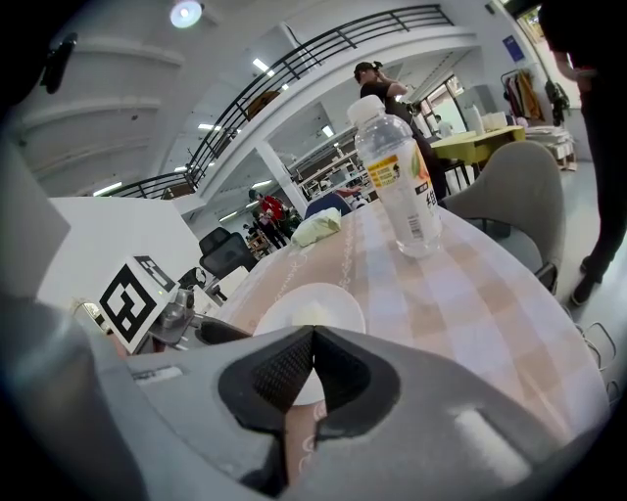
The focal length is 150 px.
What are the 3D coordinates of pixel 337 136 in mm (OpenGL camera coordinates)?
(435, 2210, -2424)

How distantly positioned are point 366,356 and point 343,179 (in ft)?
10.092

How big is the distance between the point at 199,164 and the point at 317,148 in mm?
3323

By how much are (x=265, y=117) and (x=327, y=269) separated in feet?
10.956

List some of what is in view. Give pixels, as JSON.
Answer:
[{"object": "plate", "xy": [311, 304]}]

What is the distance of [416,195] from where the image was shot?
0.126 meters

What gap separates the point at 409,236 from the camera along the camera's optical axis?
15.7cm

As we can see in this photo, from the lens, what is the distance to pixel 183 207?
9.608 feet

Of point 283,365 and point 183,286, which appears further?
point 183,286

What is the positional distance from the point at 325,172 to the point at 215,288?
9.292 feet

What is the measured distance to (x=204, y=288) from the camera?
1.251 metres

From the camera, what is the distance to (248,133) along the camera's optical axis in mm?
2369

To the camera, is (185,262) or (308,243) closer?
(308,243)

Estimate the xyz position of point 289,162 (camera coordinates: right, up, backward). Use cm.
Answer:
(-62.3, 216.5, -329.7)

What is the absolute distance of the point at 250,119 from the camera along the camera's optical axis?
239.7 centimetres

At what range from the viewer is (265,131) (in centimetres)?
235.7

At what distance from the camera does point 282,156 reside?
126.86 inches
